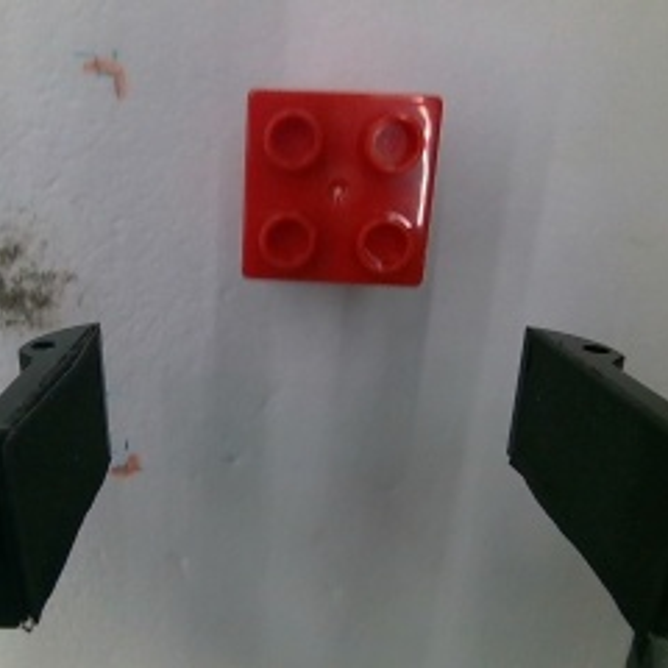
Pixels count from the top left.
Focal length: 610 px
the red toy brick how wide about 3 cm
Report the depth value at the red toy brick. about 10 cm
